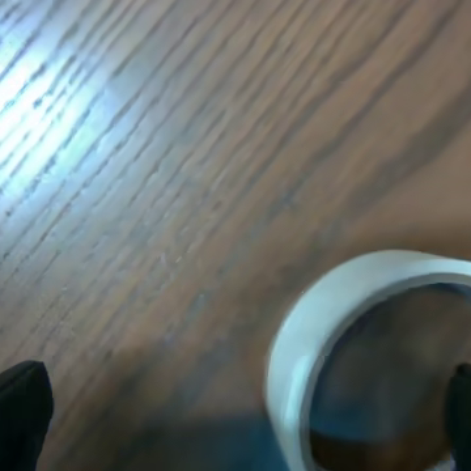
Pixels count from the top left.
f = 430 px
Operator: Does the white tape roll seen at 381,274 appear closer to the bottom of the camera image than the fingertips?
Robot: No
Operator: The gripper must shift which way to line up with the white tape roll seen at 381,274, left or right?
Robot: Right
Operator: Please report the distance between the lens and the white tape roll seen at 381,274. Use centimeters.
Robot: About 11.6 centimeters
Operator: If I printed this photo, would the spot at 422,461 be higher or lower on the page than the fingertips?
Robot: Lower
